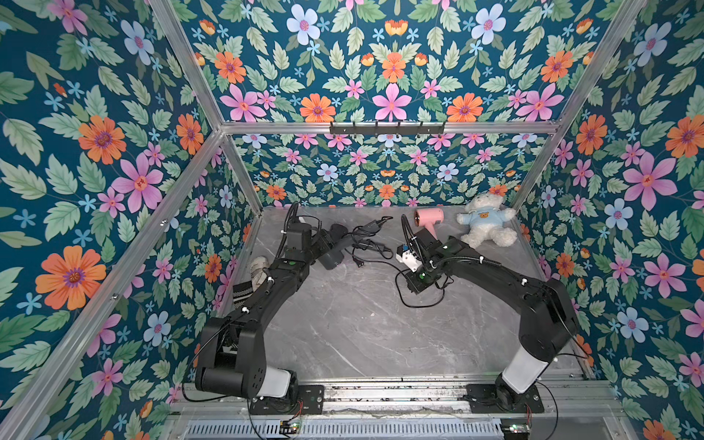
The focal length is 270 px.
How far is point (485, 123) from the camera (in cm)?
94.7
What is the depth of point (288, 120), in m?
0.944
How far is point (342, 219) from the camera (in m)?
1.189
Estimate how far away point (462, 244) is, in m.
0.640
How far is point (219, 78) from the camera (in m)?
0.838
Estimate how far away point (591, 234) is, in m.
0.839
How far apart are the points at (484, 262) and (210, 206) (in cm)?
89.7
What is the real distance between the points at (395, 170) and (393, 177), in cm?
3.5
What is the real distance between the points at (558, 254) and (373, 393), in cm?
81.5
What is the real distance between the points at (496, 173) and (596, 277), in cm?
51.3
